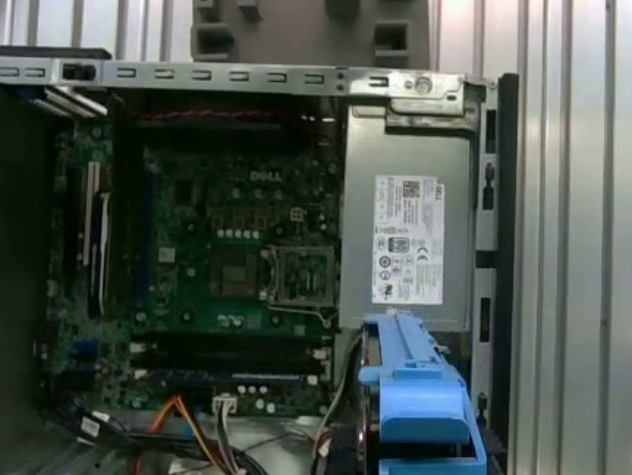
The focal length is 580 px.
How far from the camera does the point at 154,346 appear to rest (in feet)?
1.62

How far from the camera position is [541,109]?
50.5 cm

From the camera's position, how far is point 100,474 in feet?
1.35

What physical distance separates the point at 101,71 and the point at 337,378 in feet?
0.97

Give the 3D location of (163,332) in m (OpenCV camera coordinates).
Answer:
(-0.126, 0.079, 0.498)

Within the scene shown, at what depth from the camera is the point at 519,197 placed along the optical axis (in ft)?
1.66

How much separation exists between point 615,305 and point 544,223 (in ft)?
0.32

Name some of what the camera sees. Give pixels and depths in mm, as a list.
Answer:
- disk (420,417): 117 mm

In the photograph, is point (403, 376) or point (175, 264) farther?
point (175, 264)

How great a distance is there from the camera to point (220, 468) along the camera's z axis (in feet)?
1.45

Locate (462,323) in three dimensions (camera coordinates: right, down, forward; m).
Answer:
(0.089, 0.052, 0.345)

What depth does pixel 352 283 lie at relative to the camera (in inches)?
13.81

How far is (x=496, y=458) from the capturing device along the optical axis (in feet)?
0.46

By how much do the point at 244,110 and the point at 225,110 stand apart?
1.1 centimetres

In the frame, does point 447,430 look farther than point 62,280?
No

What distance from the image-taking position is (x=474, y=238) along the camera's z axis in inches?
13.53

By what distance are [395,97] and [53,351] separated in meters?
0.36

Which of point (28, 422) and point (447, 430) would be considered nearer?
point (447, 430)
